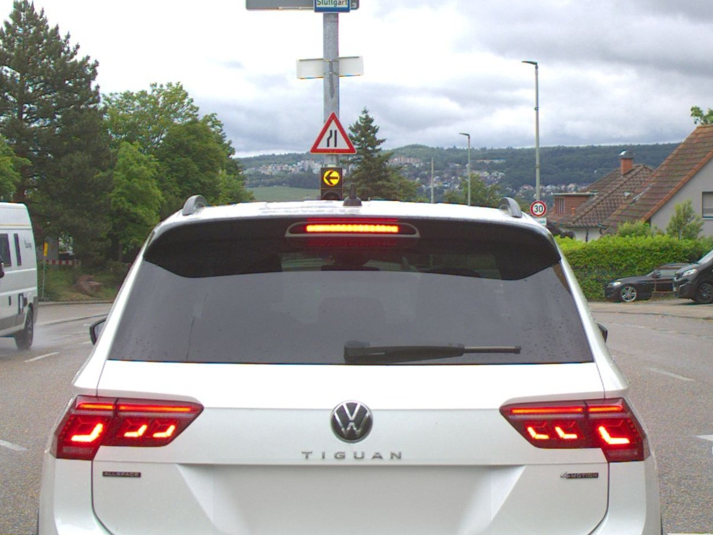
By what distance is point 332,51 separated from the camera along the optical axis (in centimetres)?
3524

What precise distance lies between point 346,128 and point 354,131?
0.16 m

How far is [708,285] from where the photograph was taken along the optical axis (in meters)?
63.1

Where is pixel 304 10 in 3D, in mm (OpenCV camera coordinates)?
(-911, -4490, 35594)

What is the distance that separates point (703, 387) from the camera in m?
22.6

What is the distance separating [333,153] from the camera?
3520 centimetres

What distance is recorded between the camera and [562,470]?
210 inches

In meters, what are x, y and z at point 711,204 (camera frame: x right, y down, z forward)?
(14.03, -2.48, 79.60)

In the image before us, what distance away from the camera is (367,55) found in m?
35.5

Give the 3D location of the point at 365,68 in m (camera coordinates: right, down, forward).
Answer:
(0.16, -3.49, 35.70)

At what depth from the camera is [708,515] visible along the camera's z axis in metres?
11.7

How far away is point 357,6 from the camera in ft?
116

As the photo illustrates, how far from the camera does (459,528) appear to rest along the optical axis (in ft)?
17.5

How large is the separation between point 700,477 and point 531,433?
851 cm

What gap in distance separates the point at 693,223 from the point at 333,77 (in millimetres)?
42348

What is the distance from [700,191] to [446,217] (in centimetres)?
7475
